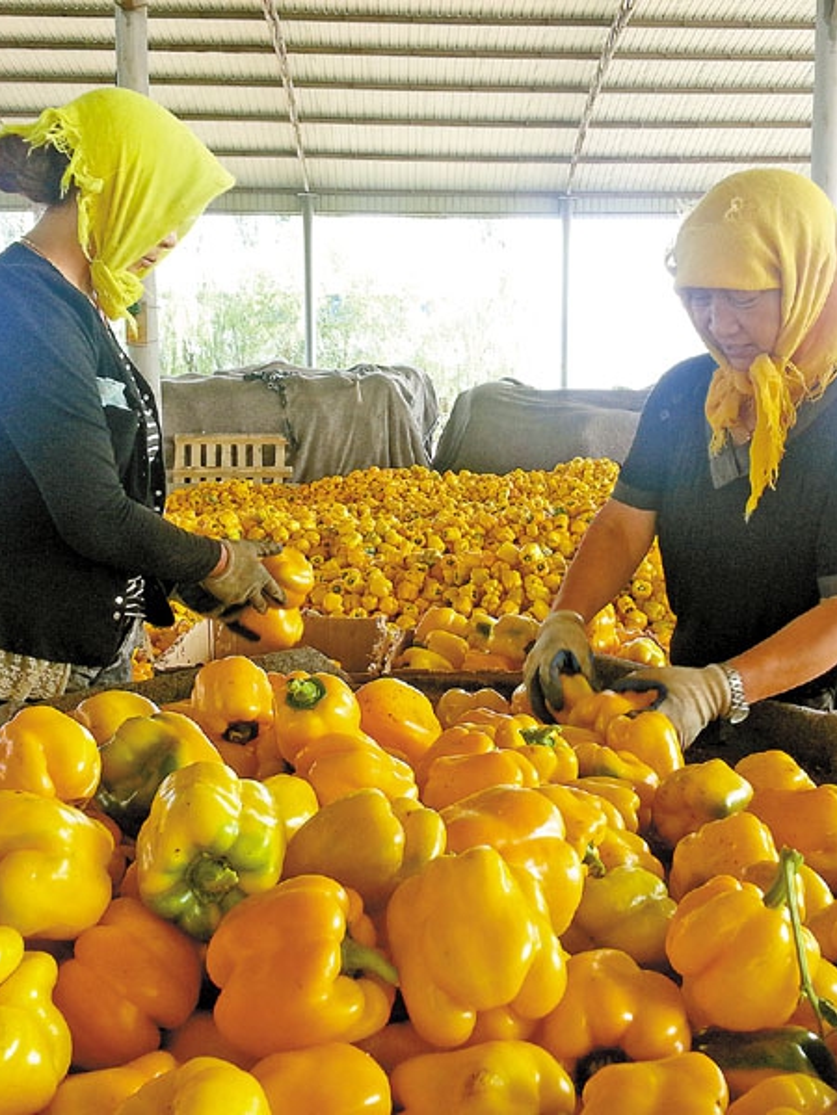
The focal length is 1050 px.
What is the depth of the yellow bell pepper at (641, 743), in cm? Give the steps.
Edge pixels: (611, 719), (683, 765)
Physical size ≈ 14.6 cm
Size in the image = √((683 - 611)² + (765 - 719)²) = 85 px
Distance = focal length × physical size / size in the image = 1050 × 14.6 / 85 = 180.4 cm
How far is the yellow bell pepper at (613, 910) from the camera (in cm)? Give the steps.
Edge pixels: (563, 937), (665, 958)
Physical size ≈ 12.3 cm
Size in the image = √((665 - 563)² + (958 - 937)²) = 104 px
Distance = focal length × physical size / size in the image = 1050 × 12.3 / 104 = 124.2 cm
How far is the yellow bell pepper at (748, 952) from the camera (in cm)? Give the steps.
Edge pixels: (783, 851), (782, 1025)
Physical size ≈ 17.7 cm
Size in the image = √((783 - 782)² + (1025 - 851)²) = 174 px
Distance = focal length × physical size / size in the image = 1050 × 17.7 / 174 = 106.8 cm
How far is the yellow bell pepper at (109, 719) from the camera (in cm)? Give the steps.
Edge pixels: (90, 734), (149, 699)
Physical size ≈ 10.2 cm
Size in the image = √((149 - 90)² + (734 - 699)²) = 69 px
Distance = focal length × physical size / size in the image = 1050 × 10.2 / 69 = 155.2 cm
